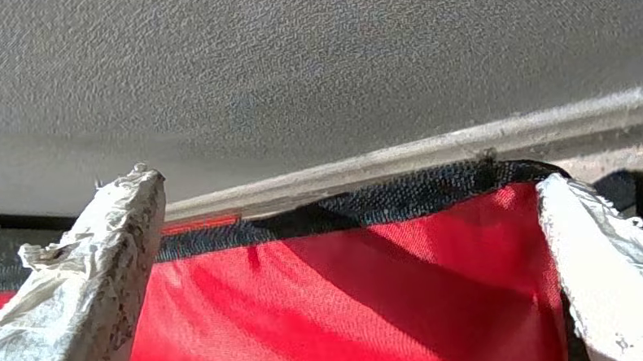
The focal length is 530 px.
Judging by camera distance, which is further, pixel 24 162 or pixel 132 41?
pixel 24 162

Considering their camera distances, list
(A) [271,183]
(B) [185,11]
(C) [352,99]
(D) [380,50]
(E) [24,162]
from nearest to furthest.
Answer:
1. (B) [185,11]
2. (D) [380,50]
3. (C) [352,99]
4. (E) [24,162]
5. (A) [271,183]

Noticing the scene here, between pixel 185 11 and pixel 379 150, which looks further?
pixel 379 150

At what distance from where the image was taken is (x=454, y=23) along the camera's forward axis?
208 mm

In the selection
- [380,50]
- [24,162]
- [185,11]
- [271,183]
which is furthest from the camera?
[271,183]

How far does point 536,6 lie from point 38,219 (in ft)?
1.857

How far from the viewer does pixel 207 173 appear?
0.446 meters

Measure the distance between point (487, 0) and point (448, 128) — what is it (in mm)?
161

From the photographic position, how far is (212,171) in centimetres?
44.0

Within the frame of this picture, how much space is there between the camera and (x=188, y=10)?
7.29 inches

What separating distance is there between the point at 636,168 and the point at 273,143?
0.779 ft

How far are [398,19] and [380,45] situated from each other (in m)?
0.021

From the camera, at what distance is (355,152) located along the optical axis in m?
0.398

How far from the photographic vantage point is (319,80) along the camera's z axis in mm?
256

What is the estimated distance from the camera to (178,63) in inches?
8.98

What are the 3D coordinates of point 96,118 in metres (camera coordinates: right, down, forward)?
(-0.125, -0.034, 0.291)

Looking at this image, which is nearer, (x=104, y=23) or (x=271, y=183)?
(x=104, y=23)

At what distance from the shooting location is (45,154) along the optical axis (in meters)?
0.354

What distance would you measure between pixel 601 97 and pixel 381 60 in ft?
0.468

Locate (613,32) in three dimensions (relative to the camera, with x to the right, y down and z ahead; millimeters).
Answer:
(120, -60, 222)

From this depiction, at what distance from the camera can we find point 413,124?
335mm

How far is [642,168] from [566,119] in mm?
69

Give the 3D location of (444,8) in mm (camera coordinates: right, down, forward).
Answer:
(44, -61, 194)
